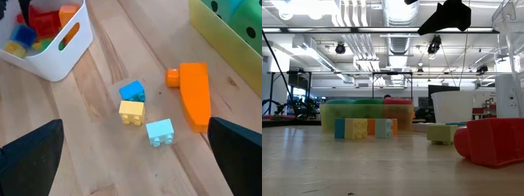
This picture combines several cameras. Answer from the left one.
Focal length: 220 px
Distance from the claw tips to the orange block @ 195,95 is estimated at 200 mm.
